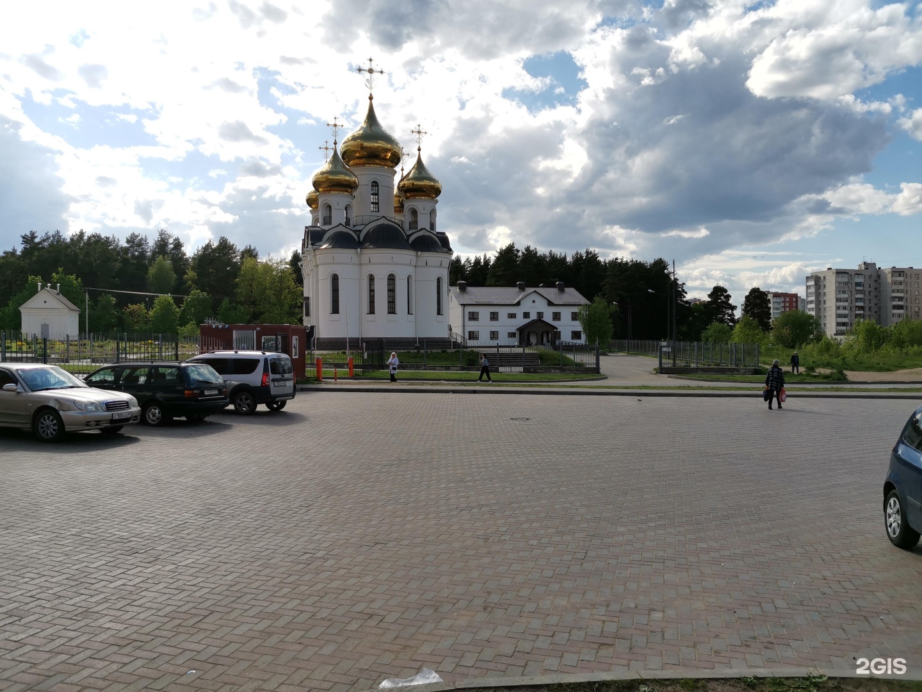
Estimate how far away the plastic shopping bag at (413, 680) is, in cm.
405.1
